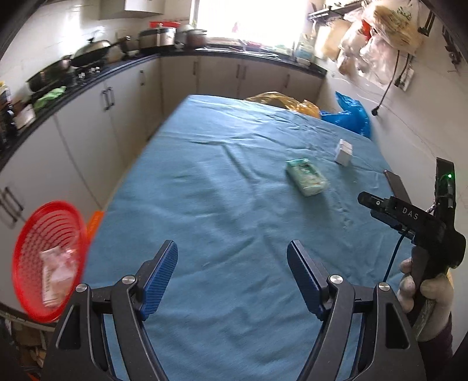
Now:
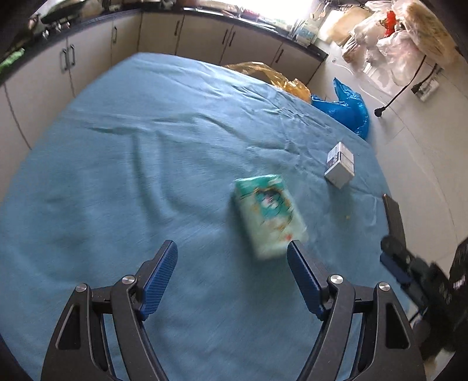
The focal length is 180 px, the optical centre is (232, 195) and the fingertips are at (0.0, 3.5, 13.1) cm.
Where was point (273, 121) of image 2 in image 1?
[297, 134]
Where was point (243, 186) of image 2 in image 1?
[290, 163]
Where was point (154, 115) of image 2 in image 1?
[228, 134]
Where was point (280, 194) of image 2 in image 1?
[310, 166]
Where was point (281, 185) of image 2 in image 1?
[310, 162]
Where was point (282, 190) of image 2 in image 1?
[311, 165]
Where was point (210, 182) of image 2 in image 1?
[273, 165]
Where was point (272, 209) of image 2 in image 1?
[308, 172]
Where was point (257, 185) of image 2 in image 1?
[297, 162]
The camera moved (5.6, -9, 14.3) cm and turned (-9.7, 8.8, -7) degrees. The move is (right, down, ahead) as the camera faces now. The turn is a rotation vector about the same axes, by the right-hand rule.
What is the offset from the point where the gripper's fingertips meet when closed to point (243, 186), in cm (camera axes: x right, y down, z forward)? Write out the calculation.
In image 1: (290, 163)
Lens distortion: small
Corrected for the turn = (290, 163) rotated by (9.7, -8.8, 7) degrees = (268, 138)
Shift in y = 138 - 186 = -48 px
Pixels from centre = 138 - 195 = -57 px
Depth = (focal length × move down - pixels from centre × move ahead) / shift = (180 × (-9) - (-57) × 14.3) / (-48) = (-1620 - (-815.1)) / (-48) = -804.9 / (-48) = 16.8 cm
Right of the camera = (x - centre x) × depth / focal length = (243 - 232) × 16.8 / 180 = 1.0 cm
Down from the camera = (y - centre y) × depth / focal length = (186 - 195) × 16.8 / 180 = -0.8 cm
Offset = (right, down, depth) - fingertips = (1.0, -0.8, 16.8) - (0.0, 3.5, 13.1) = (1.0, -4.3, 3.7) cm
Would closing now pinch that exact spot? no
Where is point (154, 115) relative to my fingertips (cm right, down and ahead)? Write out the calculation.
In image 1: (228, 134)
Lens distortion: too large to triangulate
Depth ≈ 19.6 cm
Right of the camera ≈ -9.9 cm
Down from the camera ≈ -10.1 cm
Offset = (right, down, depth) - fingertips = (-9.9, -10.1, 19.6) - (0.0, 3.5, 13.1) = (-9.9, -13.6, 6.5) cm
Would closing now pinch that exact spot? no
